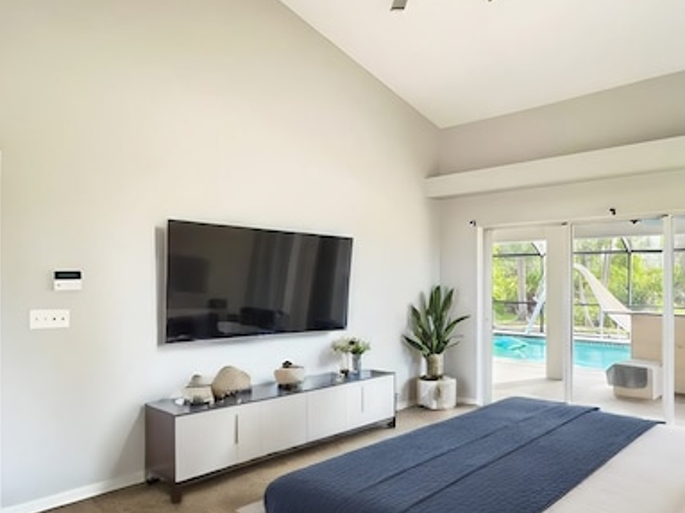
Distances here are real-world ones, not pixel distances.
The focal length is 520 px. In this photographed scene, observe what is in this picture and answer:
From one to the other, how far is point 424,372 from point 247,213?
298cm

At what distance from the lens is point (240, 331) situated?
14.3 feet

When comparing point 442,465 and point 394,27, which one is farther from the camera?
point 394,27

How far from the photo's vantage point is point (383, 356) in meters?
5.66

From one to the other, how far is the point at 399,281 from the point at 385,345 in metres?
0.75

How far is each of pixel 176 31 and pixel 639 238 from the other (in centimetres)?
447

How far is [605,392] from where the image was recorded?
17.1 ft

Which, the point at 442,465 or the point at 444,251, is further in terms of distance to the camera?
the point at 444,251

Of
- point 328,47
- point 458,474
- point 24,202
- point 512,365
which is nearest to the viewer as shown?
point 458,474

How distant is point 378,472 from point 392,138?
4227 millimetres

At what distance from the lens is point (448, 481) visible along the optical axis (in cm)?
217

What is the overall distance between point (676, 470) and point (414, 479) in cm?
127

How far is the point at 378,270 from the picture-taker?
5.62m

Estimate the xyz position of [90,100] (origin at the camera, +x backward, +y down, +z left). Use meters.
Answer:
(-3.71, -1.05, 1.70)

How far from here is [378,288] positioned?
562cm

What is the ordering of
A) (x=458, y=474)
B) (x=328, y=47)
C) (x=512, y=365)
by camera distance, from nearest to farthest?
(x=458, y=474), (x=328, y=47), (x=512, y=365)

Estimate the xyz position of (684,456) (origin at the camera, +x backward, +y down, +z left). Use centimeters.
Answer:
(-249, 102, -174)

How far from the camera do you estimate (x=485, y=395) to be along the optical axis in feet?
19.4

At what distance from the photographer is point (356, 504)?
78.4 inches

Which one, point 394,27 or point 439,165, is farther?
point 439,165

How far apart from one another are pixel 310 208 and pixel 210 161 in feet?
3.50

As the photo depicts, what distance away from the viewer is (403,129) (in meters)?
5.95

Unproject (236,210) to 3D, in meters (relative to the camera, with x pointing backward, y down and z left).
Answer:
(-4.45, -0.38, 0.87)
